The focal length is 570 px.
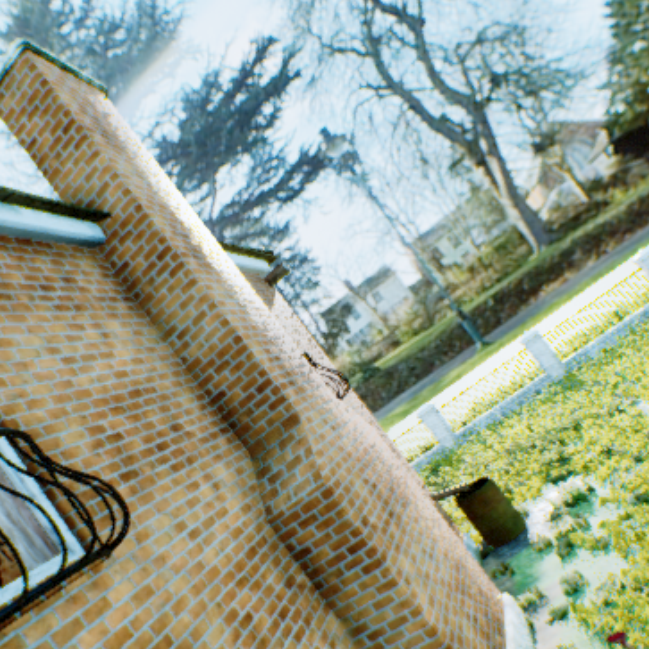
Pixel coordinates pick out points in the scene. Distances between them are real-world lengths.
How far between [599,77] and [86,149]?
235 ft

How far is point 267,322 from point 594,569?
654cm

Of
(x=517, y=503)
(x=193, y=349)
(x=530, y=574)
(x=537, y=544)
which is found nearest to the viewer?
(x=193, y=349)

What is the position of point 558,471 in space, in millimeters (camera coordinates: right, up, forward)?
(5640, -3676, 14166)

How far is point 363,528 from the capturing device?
20.9 feet

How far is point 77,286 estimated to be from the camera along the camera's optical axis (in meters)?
6.74

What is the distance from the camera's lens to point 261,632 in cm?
512

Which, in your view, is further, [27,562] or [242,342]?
[242,342]

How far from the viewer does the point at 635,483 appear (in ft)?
35.4

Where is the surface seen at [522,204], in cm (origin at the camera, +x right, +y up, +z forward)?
(2376, 1379, 7608)

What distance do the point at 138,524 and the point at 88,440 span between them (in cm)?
93

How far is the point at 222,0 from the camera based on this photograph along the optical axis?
70.6 metres

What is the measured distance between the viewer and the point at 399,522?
7.40 meters

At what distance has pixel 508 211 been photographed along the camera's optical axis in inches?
3028

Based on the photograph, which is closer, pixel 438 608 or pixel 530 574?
pixel 438 608

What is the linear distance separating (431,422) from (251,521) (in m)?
21.2

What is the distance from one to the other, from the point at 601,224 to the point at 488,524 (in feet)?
225

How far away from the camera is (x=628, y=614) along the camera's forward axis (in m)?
7.36

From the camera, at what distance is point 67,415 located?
5032mm

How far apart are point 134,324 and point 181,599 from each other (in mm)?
3791

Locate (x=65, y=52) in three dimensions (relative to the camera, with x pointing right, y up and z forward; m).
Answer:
(-30.82, 31.19, 70.24)

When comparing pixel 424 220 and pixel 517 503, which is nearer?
pixel 517 503

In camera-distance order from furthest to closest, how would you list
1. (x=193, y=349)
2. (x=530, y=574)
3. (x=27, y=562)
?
(x=530, y=574) → (x=193, y=349) → (x=27, y=562)
